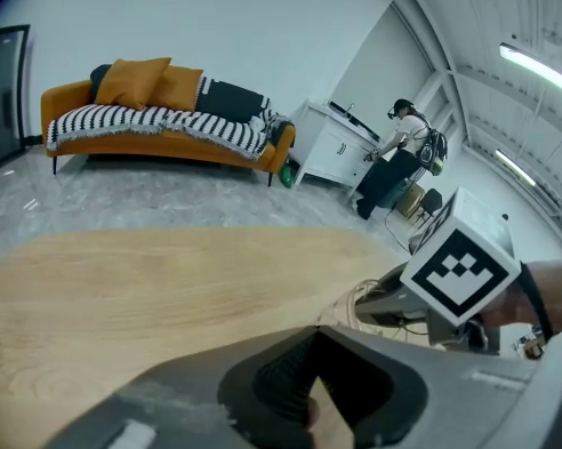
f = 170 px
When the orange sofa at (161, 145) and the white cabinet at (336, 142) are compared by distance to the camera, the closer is the orange sofa.
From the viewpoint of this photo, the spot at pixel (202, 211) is 1.0 meters away.
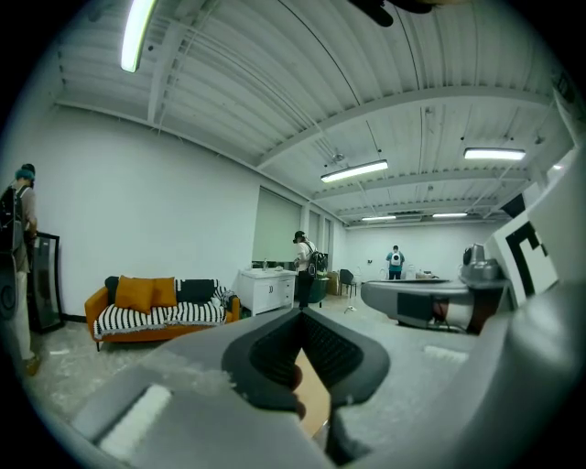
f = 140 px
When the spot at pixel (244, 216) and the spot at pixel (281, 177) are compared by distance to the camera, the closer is the spot at pixel (244, 216).
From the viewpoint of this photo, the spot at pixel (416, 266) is 4.0 meters away.
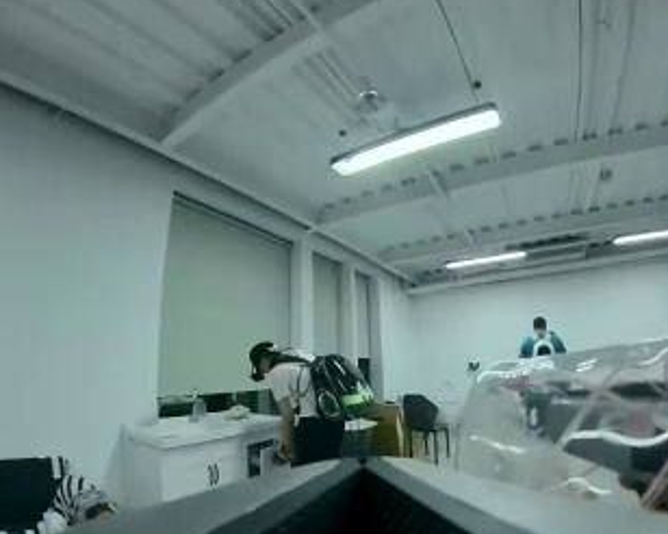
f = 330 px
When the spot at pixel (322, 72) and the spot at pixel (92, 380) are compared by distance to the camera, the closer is the spot at pixel (92, 380).
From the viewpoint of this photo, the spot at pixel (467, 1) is 1.6 meters away.
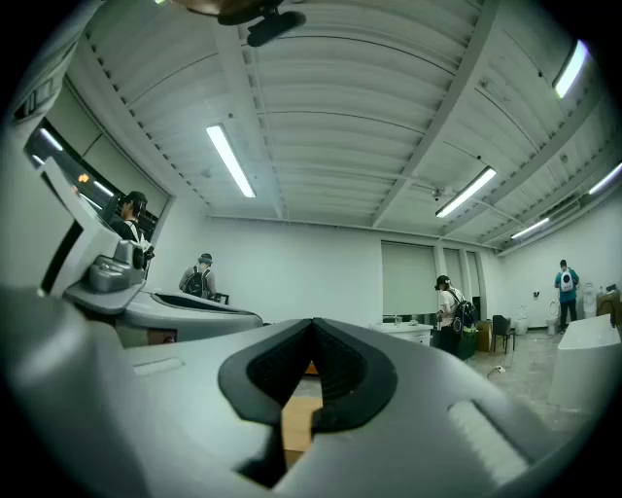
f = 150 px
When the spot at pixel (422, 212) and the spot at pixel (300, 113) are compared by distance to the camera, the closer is the spot at pixel (300, 113).
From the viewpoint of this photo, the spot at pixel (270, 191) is 2.3 meters away.
